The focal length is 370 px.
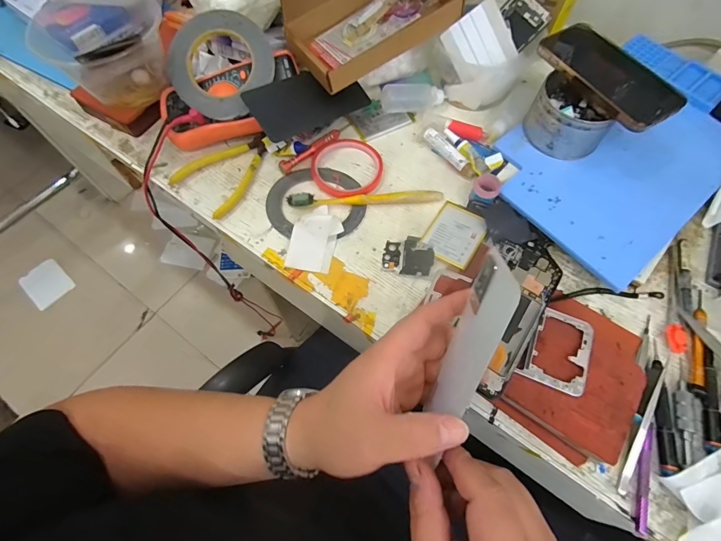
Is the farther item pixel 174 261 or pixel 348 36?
pixel 174 261

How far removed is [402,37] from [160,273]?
3.780ft

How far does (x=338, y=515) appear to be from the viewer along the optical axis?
30.8 cm

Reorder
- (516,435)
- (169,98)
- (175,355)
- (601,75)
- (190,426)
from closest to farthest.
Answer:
(190,426), (516,435), (169,98), (601,75), (175,355)

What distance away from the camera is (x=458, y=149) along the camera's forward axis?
485 mm

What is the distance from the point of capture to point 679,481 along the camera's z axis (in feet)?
1.05

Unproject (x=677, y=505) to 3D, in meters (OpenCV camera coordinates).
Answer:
(0.280, 0.207, 0.327)

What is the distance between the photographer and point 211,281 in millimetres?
1304

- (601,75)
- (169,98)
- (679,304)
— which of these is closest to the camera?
(679,304)

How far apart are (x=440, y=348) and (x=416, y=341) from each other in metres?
0.04

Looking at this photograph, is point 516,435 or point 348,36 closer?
point 516,435

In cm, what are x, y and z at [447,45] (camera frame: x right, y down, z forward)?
(11.4, -29.4, 48.5)

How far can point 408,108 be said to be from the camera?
517 millimetres

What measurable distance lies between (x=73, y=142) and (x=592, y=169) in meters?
1.51

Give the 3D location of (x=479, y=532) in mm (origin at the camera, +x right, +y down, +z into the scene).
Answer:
(63, 140, 198)

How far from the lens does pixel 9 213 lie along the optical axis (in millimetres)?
1351

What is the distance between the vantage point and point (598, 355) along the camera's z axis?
358mm

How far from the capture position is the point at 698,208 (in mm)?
438

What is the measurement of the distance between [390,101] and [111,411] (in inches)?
18.61

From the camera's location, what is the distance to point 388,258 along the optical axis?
1.399 feet

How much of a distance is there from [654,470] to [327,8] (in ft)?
2.04

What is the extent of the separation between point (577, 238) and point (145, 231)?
1.41 m

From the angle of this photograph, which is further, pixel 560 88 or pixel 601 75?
pixel 601 75
